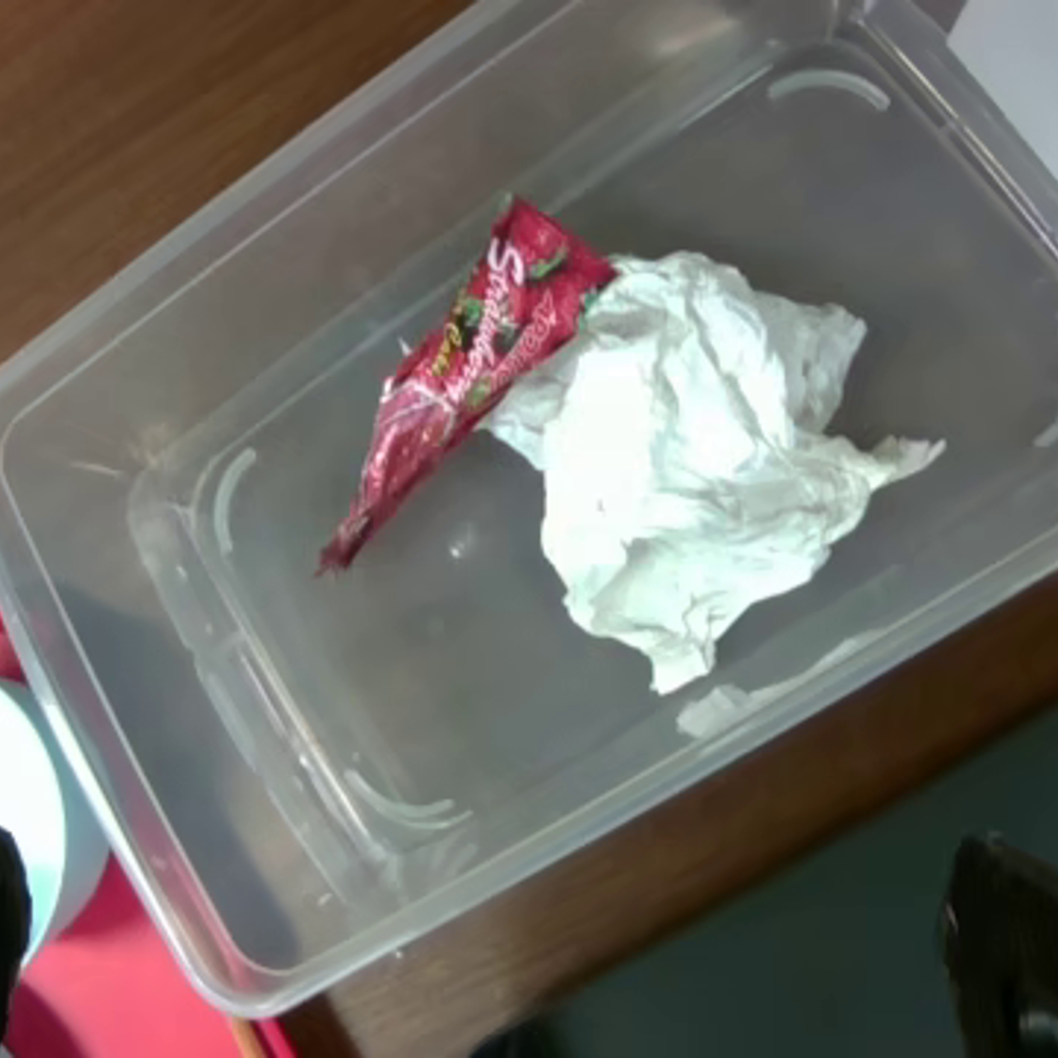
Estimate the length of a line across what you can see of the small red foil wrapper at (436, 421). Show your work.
Real size ≈ 13.3 cm
Endpoints: (335, 568), (567, 232)
Size in the image = √((567 - 335)² + (568 - 232)²) = 408 px
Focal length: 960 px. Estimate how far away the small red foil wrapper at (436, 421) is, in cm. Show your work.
Distance from the camera = focal length × real size / size in the image = 960 × 13.3 / 408 = 31.3 cm
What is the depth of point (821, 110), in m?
0.319
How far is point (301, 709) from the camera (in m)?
0.336
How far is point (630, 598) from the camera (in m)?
0.297
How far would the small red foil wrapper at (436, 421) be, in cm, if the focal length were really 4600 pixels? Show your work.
Distance from the camera = focal length × real size / size in the image = 4600 × 13.3 / 408 = 150.0 cm
